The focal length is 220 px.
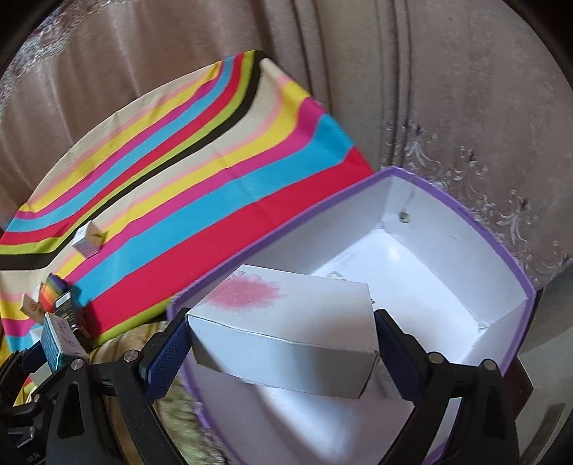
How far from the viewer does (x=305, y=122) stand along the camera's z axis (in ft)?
0.98

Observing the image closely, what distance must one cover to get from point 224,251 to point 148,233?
0.451 feet

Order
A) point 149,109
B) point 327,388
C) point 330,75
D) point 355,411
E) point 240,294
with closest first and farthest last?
point 327,388, point 240,294, point 355,411, point 149,109, point 330,75

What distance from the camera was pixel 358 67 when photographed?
559 millimetres

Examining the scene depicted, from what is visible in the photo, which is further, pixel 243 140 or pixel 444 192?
pixel 243 140

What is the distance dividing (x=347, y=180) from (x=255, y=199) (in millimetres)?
114

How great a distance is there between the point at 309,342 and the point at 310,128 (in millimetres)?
307

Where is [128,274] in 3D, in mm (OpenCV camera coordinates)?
(-197, 34, 230)

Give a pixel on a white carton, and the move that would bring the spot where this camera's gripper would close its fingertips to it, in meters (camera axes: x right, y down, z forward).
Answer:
[287, 322], offset (0.001, -0.003, -0.034)

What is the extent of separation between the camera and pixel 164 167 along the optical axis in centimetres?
38.7

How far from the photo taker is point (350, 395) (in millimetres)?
83

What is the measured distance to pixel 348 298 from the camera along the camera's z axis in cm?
11.7

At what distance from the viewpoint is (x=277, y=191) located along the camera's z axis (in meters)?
0.26

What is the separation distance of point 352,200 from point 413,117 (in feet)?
2.43

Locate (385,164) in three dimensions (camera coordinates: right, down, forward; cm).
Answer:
(51.0, -41.2, 95.4)

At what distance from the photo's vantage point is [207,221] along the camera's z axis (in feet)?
0.83

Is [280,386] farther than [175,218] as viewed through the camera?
No

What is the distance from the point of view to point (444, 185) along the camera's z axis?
77.4 centimetres
